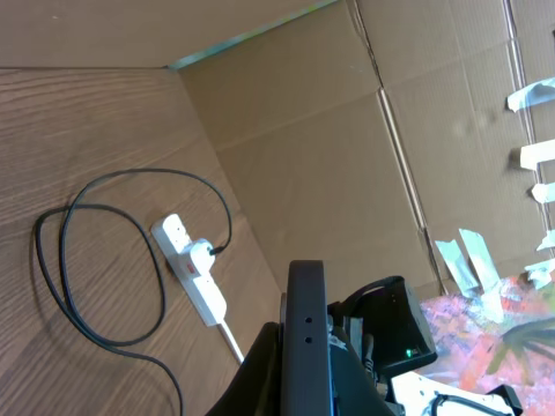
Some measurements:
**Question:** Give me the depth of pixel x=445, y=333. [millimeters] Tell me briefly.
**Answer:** Relative to the camera, pixel x=445, y=333 sits at a depth of 1060 mm.

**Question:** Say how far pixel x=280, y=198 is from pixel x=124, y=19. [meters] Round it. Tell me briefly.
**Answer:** The distance of pixel x=280, y=198 from pixel x=124, y=19 is about 0.60 m.

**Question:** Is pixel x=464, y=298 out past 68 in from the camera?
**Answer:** No

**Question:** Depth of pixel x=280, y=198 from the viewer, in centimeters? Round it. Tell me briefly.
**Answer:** The depth of pixel x=280, y=198 is 99 cm.

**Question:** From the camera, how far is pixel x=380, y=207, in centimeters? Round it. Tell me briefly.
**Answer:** Pixel x=380, y=207 is at a depth of 96 cm.

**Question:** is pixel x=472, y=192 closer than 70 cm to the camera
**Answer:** No

